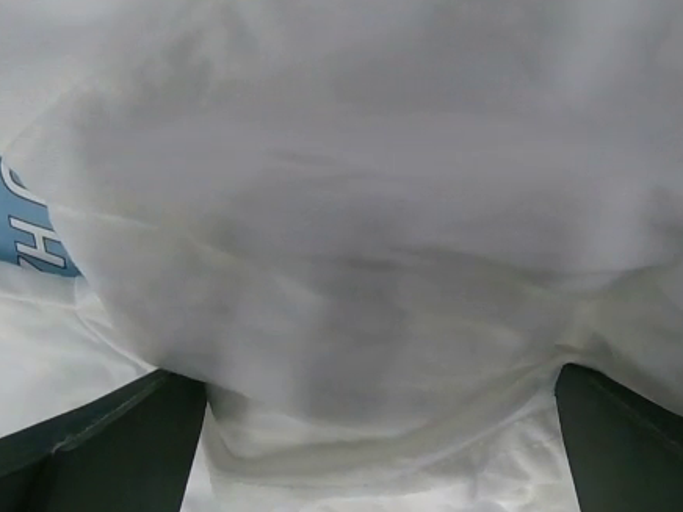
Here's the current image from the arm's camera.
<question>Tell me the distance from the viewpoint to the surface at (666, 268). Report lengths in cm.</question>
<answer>11.8</answer>
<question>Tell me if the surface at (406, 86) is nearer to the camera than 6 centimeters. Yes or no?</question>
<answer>no</answer>
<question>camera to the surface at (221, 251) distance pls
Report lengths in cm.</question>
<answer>12.8</answer>
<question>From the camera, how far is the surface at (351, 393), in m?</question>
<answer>0.139</answer>
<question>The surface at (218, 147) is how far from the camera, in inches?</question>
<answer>4.8</answer>
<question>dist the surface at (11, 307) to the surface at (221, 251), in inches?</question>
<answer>2.5</answer>
